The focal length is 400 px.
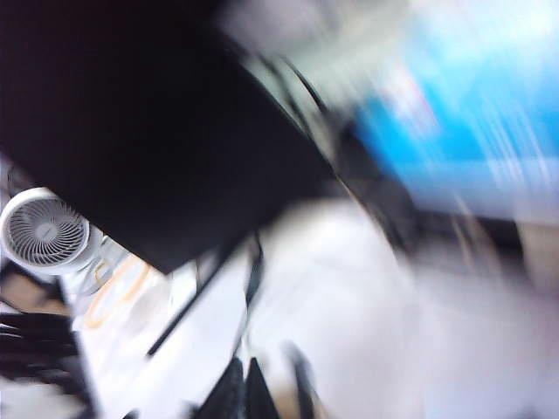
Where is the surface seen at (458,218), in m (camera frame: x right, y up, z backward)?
(0.120, -0.007, -0.276)

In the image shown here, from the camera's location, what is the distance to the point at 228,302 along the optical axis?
0.58m

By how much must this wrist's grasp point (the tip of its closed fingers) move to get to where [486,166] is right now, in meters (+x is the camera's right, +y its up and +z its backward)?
(0.124, 0.061, -0.131)

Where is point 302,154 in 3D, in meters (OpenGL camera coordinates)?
(0.022, 0.064, -0.470)

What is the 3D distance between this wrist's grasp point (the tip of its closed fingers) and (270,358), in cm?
37.3

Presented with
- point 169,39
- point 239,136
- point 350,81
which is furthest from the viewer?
point 350,81

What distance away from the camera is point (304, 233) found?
0.57 m

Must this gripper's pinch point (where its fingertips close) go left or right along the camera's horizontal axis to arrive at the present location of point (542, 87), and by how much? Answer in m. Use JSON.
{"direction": "right", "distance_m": 0.126}

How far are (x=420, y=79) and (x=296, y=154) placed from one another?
0.23 meters

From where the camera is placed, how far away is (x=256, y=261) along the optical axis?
57.2cm

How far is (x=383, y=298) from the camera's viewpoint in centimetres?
39.8

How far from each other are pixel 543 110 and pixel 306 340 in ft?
1.06

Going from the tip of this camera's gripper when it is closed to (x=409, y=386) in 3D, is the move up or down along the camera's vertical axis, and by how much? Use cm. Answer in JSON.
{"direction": "down", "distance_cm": 10.7}

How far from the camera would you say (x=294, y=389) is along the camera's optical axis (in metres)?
0.39

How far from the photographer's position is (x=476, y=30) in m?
0.24

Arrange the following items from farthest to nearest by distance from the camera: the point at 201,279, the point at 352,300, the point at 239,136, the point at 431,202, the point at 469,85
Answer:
the point at 201,279, the point at 239,136, the point at 352,300, the point at 431,202, the point at 469,85

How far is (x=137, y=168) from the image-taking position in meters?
0.52

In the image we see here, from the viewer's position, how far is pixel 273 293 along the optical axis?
523mm

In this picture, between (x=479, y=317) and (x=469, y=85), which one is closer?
(x=469, y=85)

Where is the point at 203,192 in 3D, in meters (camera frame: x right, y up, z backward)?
(-0.109, 0.021, -0.539)

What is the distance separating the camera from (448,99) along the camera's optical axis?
0.23 m

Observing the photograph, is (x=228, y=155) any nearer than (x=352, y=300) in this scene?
No

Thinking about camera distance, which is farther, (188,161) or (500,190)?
(188,161)

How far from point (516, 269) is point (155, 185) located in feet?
1.41

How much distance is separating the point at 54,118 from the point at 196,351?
346 millimetres

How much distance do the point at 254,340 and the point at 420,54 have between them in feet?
1.19

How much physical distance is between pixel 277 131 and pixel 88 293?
2.642ft
